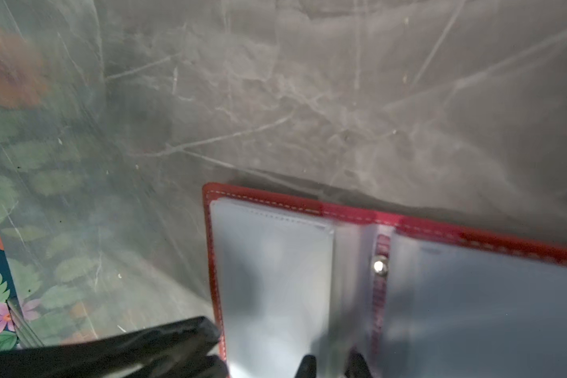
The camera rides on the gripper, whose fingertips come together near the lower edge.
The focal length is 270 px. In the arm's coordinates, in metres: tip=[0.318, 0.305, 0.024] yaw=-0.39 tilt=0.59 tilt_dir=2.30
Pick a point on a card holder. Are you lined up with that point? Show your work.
Card holder: pixel (509, 335)
Going straight down, the gripper lands at: (339, 350)
Gap right in the image ~ 0.052 m
Gap up in the image ~ 0.026 m
Image right, in the arm's axes = (cos(yaw), sin(yaw)) = (cos(-0.39), sin(-0.39)) = (0.925, -0.380)
Image up, in the arm's axes = (-sin(yaw), cos(yaw)) = (0.380, 0.925)
Move = gap right * image right + gap up * image up = 0.052 * (0.925, -0.380) + 0.026 * (0.380, 0.925) = (0.058, 0.004) m
Goal = tip + move = (0.318, 0.305) + (0.058, 0.004) = (0.376, 0.309) m
Distance to move = sqrt(0.058**2 + 0.004**2) = 0.058 m
Lined up (within 0.02 m)? 0.058 >= 0.02, so no
